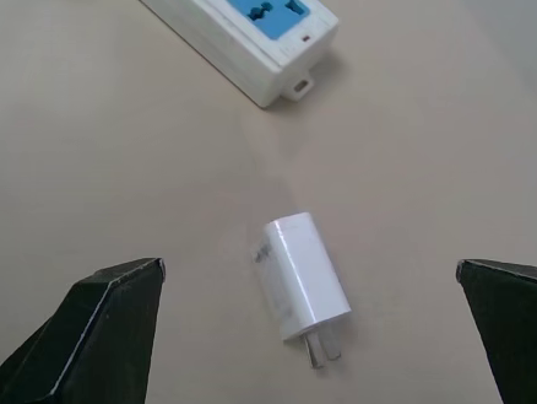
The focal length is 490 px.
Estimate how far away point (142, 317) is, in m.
0.088
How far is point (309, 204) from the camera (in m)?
0.255
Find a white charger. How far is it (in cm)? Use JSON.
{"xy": [302, 276], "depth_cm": 19.9}
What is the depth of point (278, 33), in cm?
24.1
